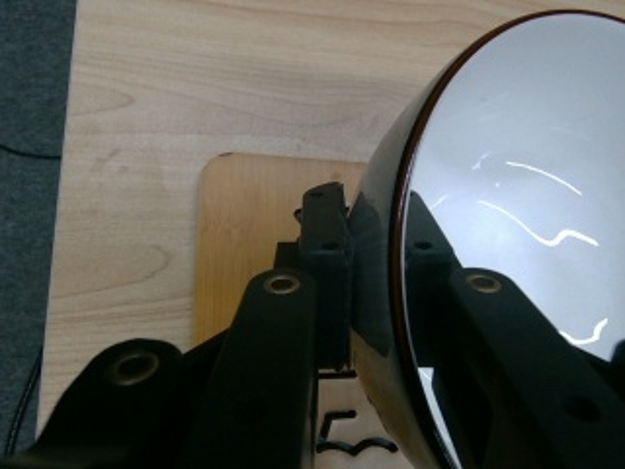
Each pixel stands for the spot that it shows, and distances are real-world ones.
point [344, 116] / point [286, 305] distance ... 137 mm
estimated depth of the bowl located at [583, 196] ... 164 mm
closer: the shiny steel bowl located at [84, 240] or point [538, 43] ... shiny steel bowl not visible
